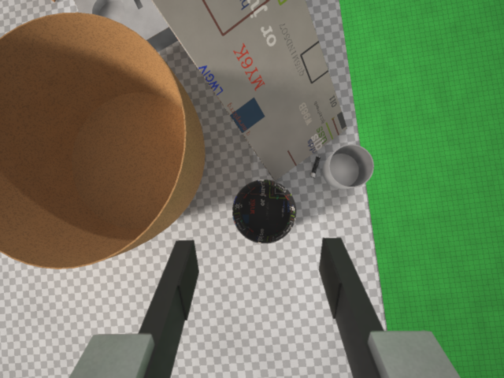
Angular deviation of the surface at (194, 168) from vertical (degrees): 4
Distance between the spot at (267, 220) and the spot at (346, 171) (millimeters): 111
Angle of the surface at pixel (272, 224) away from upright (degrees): 90
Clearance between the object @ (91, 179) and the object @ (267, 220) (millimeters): 41
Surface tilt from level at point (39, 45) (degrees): 88
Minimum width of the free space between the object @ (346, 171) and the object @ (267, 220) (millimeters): 45
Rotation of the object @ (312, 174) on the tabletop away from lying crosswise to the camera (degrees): 73
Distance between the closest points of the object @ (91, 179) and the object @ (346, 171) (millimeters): 130
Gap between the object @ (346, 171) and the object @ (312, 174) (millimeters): 5
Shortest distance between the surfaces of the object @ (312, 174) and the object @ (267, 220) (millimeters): 35
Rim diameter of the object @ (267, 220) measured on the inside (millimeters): 66
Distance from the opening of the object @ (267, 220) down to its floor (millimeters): 39
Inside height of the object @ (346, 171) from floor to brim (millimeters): 44
